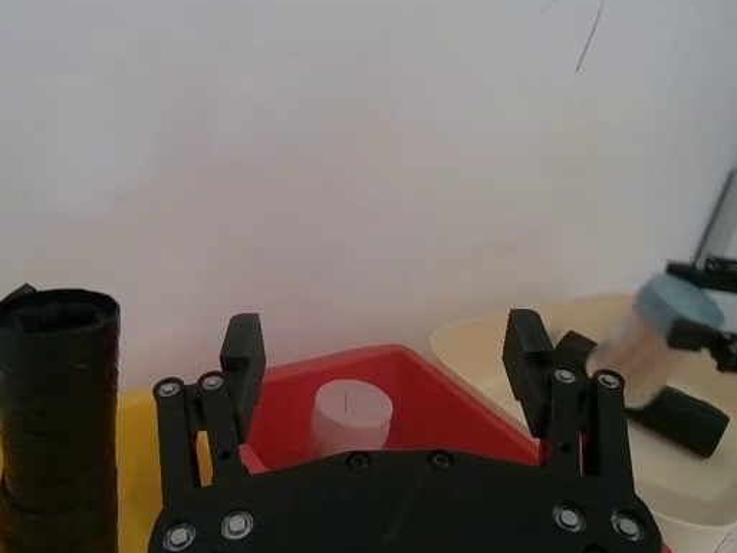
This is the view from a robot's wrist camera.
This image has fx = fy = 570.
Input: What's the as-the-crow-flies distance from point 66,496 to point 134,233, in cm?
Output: 15.7 cm
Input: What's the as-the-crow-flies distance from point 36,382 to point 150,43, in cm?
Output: 19.5 cm
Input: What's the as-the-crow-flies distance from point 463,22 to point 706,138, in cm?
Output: 46.4 cm
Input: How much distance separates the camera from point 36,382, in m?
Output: 0.220 m
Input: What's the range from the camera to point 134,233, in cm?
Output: 34.5 cm
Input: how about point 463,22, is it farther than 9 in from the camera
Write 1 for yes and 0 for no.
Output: 1
